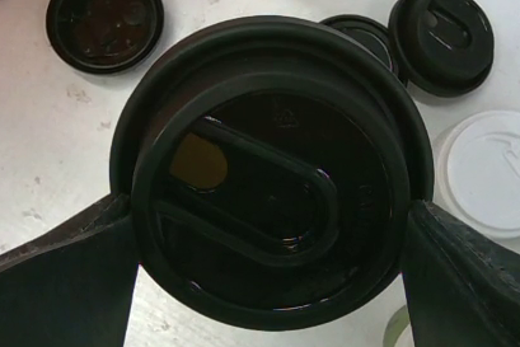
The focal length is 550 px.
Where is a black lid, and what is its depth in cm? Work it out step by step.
Pixel: (106, 6)
Endpoints: (46, 19), (163, 19)
Span in pixels = 163 − 46 = 117 px
Actual span ≈ 8.9 cm
Depth = focal length × actual span / span in pixels = 550 × 8.9 / 117 = 41.8 cm
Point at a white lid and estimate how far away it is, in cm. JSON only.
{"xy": [502, 164], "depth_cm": 37.5}
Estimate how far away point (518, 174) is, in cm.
37.4
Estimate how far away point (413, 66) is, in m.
0.399
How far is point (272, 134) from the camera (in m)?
0.134
